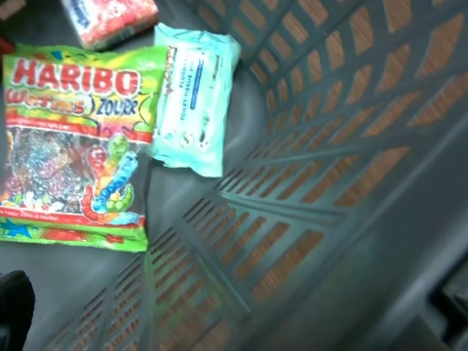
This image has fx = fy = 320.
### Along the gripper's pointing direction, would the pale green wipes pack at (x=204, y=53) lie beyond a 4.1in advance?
Yes

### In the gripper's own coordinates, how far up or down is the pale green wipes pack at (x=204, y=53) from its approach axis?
Up by 1.9in

